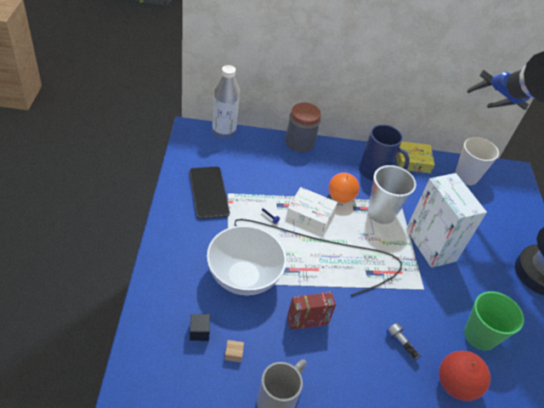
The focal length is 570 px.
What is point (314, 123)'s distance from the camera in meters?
1.347

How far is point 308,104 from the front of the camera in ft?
4.516

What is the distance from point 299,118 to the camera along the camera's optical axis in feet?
4.386

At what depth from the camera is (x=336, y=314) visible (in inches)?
43.94

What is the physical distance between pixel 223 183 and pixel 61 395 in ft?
3.085

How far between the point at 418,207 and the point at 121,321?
645mm

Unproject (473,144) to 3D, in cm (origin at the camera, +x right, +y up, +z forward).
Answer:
(48.1, 14.3, 139.2)

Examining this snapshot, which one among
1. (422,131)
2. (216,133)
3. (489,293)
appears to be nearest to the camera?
(489,293)

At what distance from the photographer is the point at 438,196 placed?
1.151m

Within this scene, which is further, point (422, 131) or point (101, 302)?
point (101, 302)

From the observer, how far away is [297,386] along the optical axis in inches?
37.66

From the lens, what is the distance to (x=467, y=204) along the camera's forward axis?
1129 mm

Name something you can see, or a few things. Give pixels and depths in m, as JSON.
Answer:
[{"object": "box", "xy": [310, 310], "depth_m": 1.041}, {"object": "mug", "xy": [280, 385], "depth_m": 1.001}, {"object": "block", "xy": [234, 351], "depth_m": 1.014}]

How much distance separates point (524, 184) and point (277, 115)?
66.6 cm

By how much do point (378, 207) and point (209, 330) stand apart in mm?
465

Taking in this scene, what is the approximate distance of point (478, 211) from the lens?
3.675 ft

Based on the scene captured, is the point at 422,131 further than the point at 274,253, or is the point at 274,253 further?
the point at 422,131

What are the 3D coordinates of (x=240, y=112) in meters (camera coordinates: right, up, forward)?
(-0.091, 0.260, 1.631)
